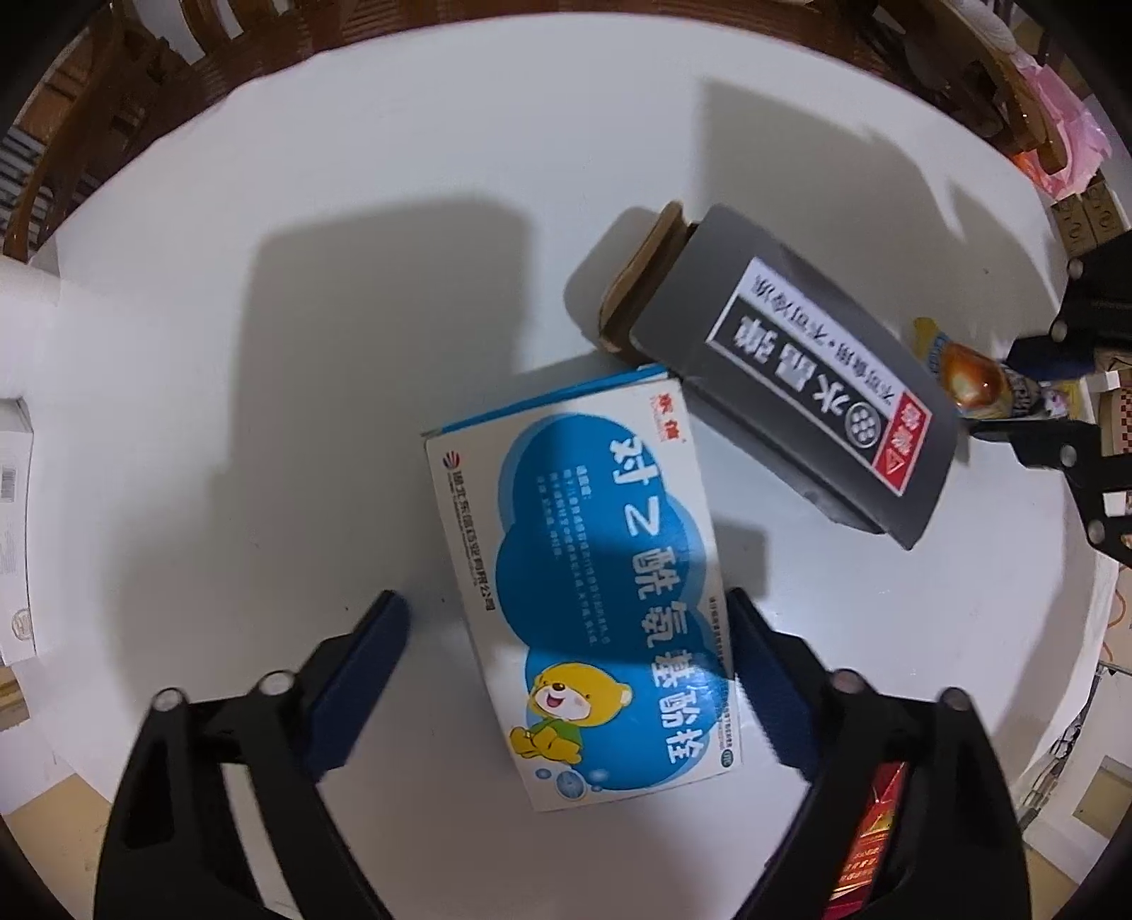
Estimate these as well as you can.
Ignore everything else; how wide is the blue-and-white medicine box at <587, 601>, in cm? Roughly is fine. 6 centimeters
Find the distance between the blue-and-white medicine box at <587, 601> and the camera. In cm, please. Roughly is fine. 9 centimeters
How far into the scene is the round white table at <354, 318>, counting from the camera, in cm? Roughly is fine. 11 centimeters
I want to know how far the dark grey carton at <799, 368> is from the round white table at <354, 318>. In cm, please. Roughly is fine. 12 centimeters
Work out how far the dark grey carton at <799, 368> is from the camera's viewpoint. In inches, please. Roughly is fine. 4 inches
